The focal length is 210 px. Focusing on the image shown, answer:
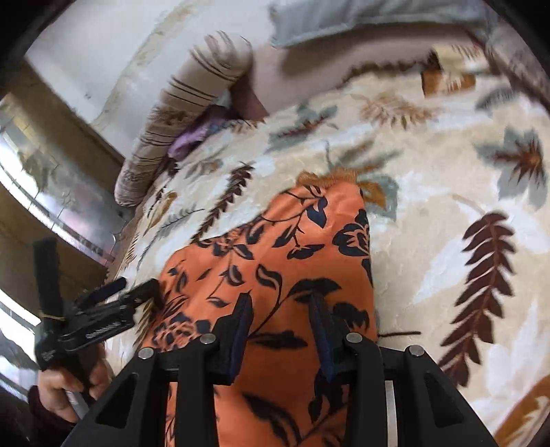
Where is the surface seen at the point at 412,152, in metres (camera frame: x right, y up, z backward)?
(0.162, 0.108, -0.201)

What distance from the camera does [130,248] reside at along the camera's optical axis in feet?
1.808

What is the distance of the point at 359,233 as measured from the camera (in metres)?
0.154

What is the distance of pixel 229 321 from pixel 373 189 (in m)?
0.200

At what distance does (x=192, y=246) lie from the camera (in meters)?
0.247

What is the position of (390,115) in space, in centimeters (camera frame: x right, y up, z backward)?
(17.3, 19.6, -25.1)

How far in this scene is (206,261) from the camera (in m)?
0.218

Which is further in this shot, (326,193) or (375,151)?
(375,151)

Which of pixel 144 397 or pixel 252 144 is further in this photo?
pixel 252 144

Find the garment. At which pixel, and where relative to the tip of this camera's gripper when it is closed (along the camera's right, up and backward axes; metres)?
[275, 248], offset (-0.004, 0.031, -0.048)

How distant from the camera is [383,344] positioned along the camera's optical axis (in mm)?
130

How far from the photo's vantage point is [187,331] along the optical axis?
0.166 metres

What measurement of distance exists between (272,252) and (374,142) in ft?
0.683

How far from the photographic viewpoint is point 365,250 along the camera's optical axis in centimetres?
14.6

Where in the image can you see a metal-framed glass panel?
(69, 193)

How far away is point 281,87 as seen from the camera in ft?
1.381

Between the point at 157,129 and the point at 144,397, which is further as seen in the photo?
the point at 157,129

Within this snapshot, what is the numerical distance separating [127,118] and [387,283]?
4.371 ft

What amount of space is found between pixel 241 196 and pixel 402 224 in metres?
0.246
